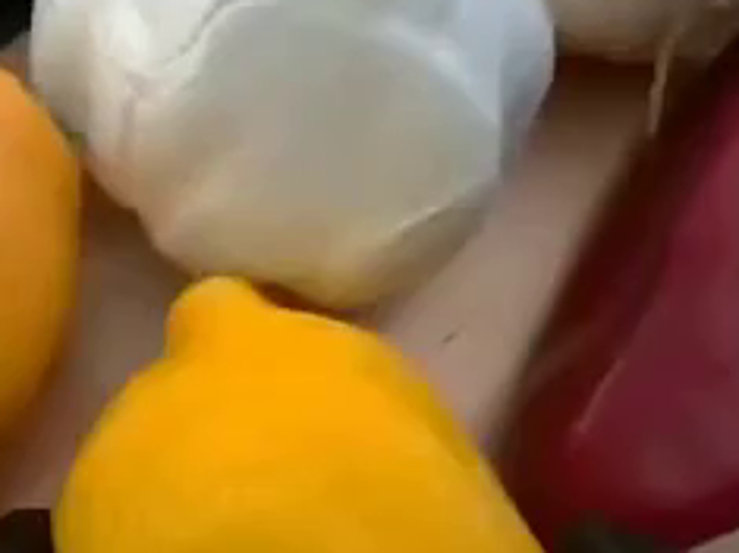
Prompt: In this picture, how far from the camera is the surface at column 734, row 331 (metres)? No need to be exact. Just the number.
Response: 0.12

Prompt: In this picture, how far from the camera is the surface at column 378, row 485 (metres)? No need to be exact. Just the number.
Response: 0.08

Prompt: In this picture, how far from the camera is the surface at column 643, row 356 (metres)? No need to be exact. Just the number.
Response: 0.12

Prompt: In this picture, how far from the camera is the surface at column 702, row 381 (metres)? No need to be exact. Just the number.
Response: 0.12

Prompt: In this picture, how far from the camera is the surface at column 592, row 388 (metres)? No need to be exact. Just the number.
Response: 0.12

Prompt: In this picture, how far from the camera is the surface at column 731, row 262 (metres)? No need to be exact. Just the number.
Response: 0.12

